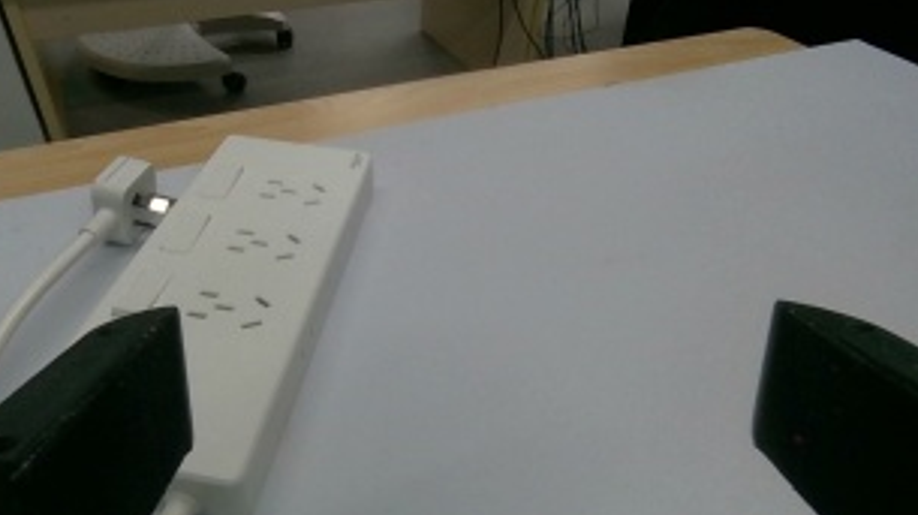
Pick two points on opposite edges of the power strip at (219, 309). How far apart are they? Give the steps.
True size ≈ 8.9 cm
Endpoints: (123, 273), (315, 345)
Apparent size = √((315 - 123)² + (345 - 273)²) = 205 px
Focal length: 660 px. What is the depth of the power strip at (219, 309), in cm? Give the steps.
Distance = focal length × true size / apparent size = 660 × 8.9 / 205 = 28.7 cm
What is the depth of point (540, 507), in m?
0.239
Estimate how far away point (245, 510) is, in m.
0.225
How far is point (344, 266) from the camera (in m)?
0.329
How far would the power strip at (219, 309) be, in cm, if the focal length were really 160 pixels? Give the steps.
Distance = focal length × true size / apparent size = 160 × 8.9 / 205 = 6.9 cm
